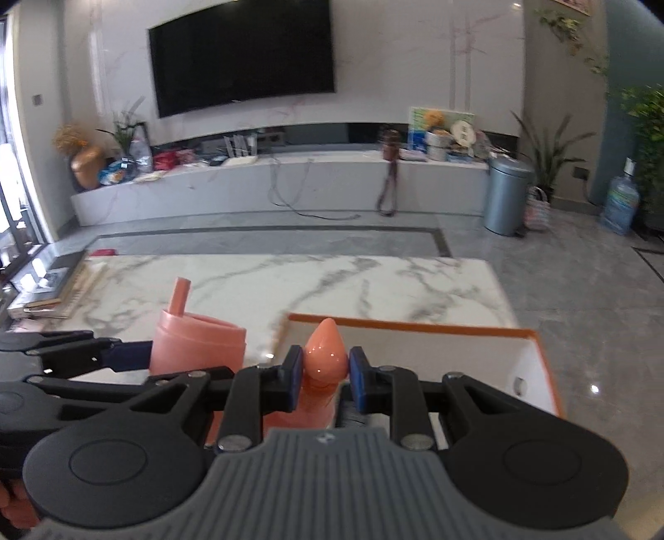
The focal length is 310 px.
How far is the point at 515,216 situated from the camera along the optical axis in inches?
56.79

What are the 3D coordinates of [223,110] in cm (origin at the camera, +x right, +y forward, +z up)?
(-65.7, 171.8, 108.6)

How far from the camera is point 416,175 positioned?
1.63 m

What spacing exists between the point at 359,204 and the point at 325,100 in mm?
671

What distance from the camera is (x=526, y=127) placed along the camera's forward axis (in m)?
1.53

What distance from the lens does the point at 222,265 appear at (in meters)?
0.66

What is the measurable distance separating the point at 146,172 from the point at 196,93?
705mm

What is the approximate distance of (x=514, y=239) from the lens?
1.48 metres

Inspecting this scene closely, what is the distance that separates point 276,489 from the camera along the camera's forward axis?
4.3 cm

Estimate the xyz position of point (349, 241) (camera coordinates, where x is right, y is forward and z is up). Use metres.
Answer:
(0.114, 1.522, 0.185)

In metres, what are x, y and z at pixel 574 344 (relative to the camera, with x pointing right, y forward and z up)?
(0.926, 0.871, -0.240)

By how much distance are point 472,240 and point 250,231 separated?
46.99 inches

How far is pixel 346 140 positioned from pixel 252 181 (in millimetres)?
638

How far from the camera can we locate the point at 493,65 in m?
1.35

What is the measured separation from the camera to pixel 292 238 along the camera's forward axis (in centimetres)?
158.3

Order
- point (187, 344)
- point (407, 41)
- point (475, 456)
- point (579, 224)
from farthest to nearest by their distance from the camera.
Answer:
point (579, 224) → point (407, 41) → point (187, 344) → point (475, 456)

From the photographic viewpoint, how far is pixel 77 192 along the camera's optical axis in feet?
6.38

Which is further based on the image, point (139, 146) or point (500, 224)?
point (139, 146)

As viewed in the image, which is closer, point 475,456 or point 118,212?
point 475,456

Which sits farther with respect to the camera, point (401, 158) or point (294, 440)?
point (401, 158)

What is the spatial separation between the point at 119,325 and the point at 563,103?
251.3cm

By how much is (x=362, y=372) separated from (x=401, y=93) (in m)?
1.89

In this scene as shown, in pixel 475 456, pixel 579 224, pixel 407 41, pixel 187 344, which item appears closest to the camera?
pixel 475 456
